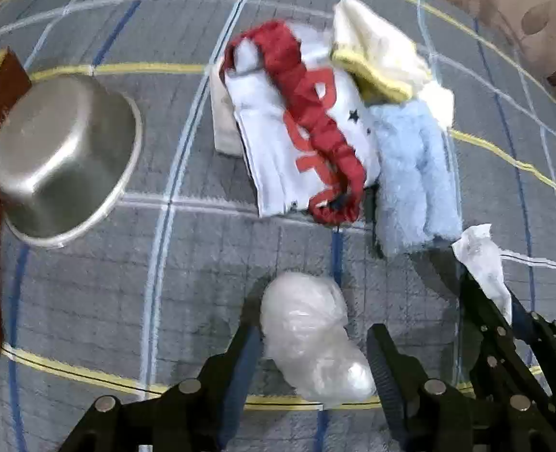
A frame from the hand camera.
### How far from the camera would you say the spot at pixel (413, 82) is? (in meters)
around 0.164 m

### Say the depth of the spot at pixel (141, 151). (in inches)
around 6.9 in

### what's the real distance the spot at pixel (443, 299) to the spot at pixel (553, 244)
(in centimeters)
around 19.9 cm

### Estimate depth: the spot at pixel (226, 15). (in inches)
around 8.6 in

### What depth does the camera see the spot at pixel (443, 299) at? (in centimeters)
around 18.0 cm

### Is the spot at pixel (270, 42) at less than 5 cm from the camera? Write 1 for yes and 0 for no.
0

